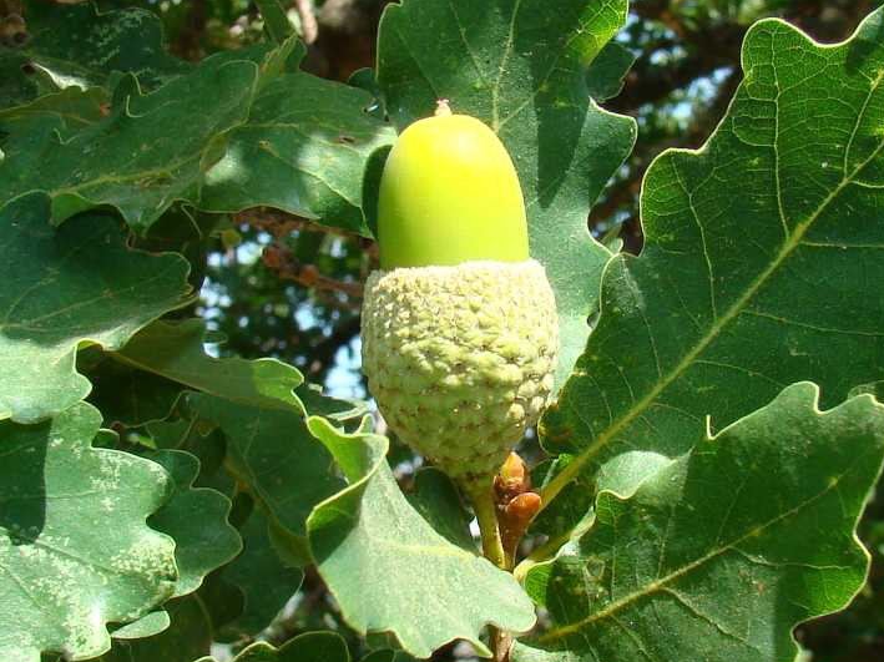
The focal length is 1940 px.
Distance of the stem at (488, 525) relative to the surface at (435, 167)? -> 0.032m
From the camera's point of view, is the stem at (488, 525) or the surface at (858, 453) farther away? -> The stem at (488, 525)
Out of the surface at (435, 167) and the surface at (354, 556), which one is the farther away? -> The surface at (435, 167)
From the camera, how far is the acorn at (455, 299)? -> 0.163m
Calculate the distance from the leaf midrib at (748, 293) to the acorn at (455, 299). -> 0.028m
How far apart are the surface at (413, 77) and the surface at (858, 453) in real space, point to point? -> 0.060m
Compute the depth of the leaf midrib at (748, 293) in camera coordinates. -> 0.174m
